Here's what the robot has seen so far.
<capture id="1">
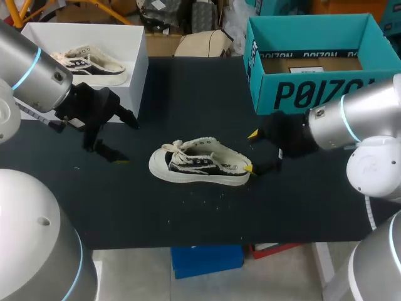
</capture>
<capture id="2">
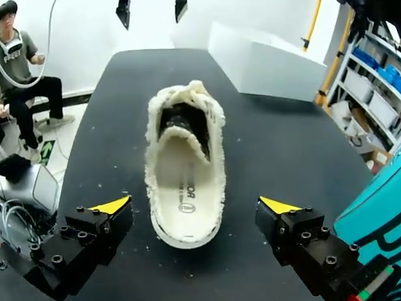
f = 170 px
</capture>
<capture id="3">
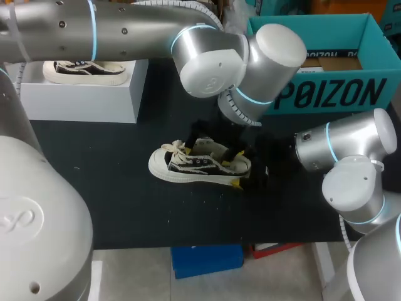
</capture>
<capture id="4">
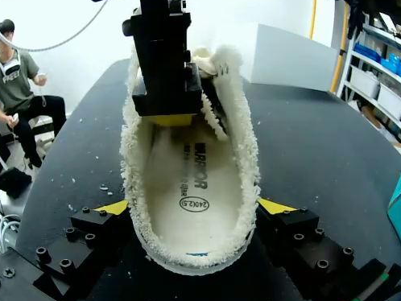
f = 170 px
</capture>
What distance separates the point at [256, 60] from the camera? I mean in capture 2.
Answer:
The depth is 13.6 inches.
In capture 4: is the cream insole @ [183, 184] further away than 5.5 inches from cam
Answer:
nope
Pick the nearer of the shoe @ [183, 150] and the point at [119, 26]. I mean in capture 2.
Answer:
That's the shoe @ [183, 150].
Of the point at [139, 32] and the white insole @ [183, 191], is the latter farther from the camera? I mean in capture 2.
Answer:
nope
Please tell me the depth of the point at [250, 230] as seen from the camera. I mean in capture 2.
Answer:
Estimated at 7.3 inches.
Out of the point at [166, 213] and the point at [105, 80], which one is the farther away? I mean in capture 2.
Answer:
Probably the point at [105, 80].
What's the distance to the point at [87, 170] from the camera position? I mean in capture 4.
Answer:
5.6 inches.
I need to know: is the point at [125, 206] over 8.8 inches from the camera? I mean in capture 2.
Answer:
nope
